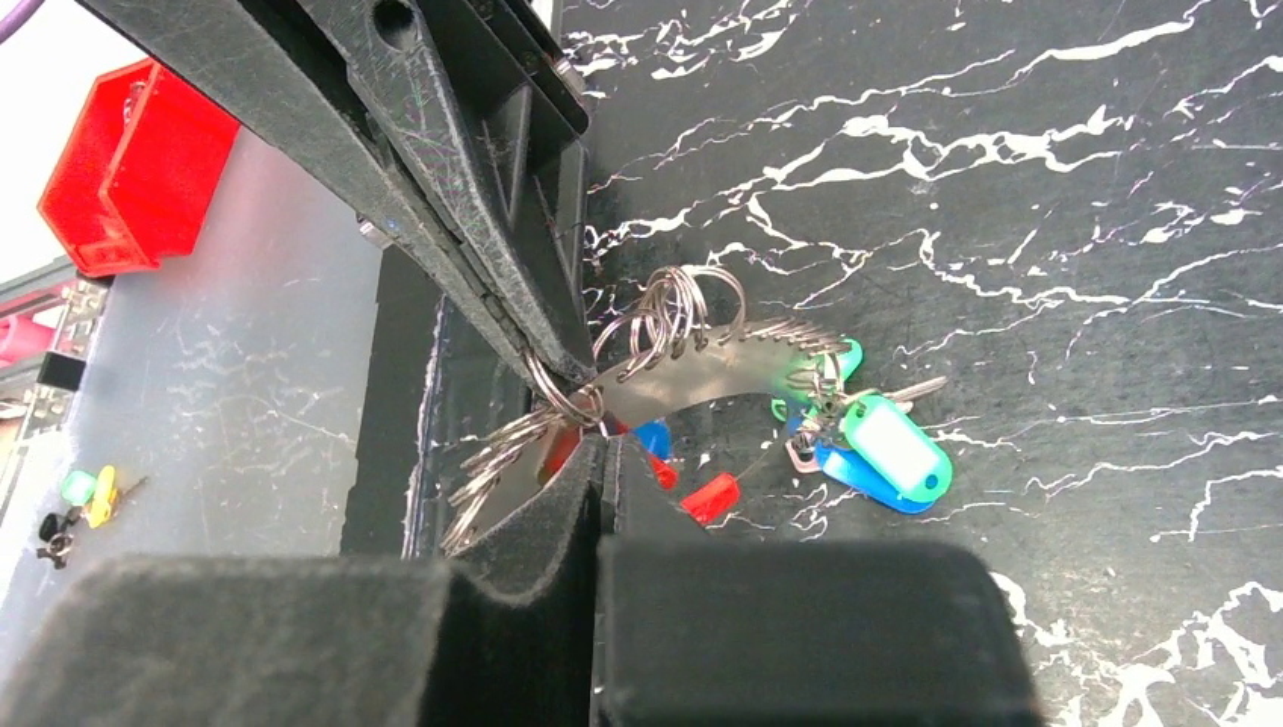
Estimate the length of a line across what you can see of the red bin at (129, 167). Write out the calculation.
True span ≈ 14.6 cm
Edge pixels: (67, 143), (208, 208)
Span in the image = √((208 − 67)² + (208 − 143)²) = 155 px
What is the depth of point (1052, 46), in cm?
28.9
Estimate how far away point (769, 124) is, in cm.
34.3
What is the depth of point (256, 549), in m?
0.411
